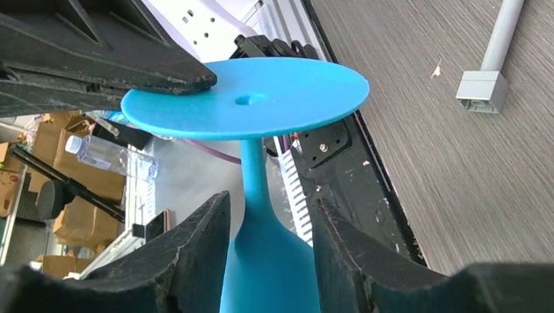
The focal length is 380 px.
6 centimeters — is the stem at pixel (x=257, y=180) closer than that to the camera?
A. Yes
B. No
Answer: B
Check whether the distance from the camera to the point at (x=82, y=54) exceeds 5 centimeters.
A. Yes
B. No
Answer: A
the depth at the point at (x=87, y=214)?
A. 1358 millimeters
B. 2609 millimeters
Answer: B
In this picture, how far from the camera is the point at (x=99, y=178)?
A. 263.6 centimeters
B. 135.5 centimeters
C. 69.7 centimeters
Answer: A
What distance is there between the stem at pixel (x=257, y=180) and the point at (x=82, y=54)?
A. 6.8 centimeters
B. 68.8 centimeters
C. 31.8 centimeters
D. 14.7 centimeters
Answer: A
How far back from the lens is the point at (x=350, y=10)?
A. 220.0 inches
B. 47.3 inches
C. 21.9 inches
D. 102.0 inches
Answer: C
